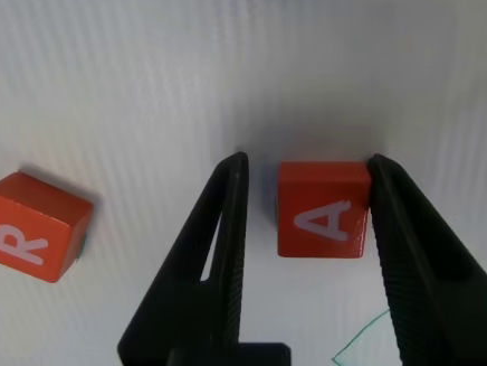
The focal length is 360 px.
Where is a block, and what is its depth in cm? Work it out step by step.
Pixel: (37, 216)
Opposite edges: (15, 268), (47, 184)
Span in pixels = sqrt((47 - 15)**2 + (268 - 184)**2) = 90 px
Real span ~ 3.2 cm
Depth = focal length * real span / span in pixels = 360 * 3.2 / 90 = 12.8 cm
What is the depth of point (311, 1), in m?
0.102
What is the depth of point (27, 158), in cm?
12.6
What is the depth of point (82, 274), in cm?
14.8
